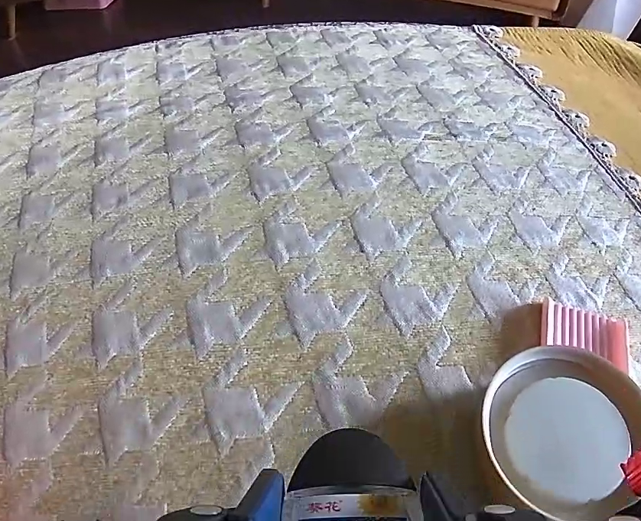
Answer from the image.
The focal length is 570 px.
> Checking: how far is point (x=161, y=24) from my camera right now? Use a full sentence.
Looking through the camera, point (x=161, y=24) is about 150.7 cm away.
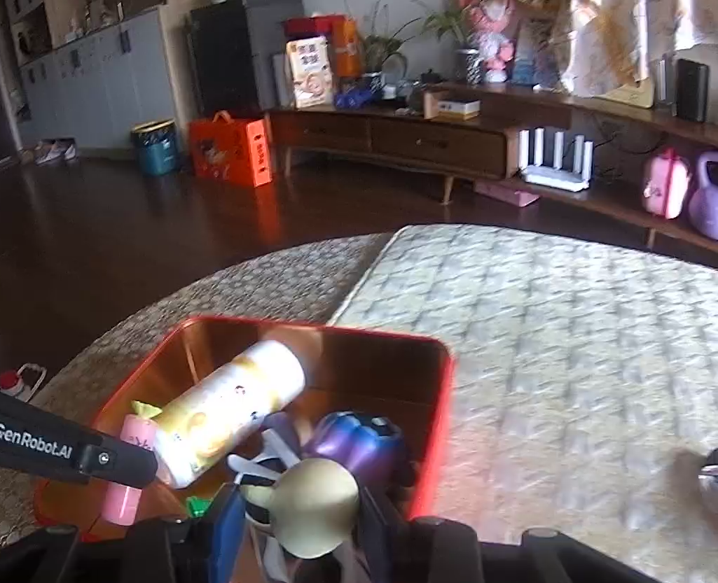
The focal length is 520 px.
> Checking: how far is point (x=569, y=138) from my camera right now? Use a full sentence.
Looking through the camera, point (x=569, y=138) is about 170.0 cm away.
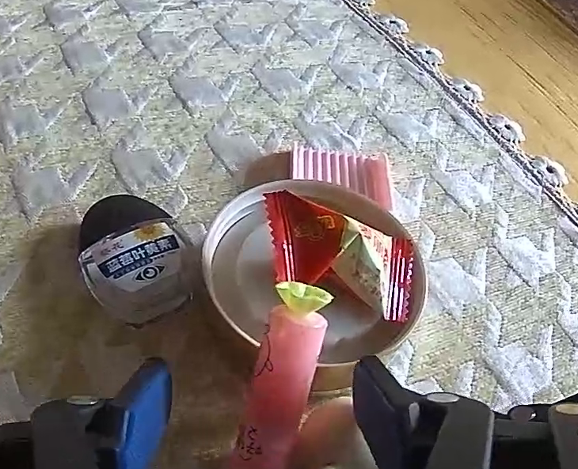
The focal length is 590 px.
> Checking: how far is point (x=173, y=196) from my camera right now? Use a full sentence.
Looking through the camera, point (x=173, y=196) is about 23.1 cm away.
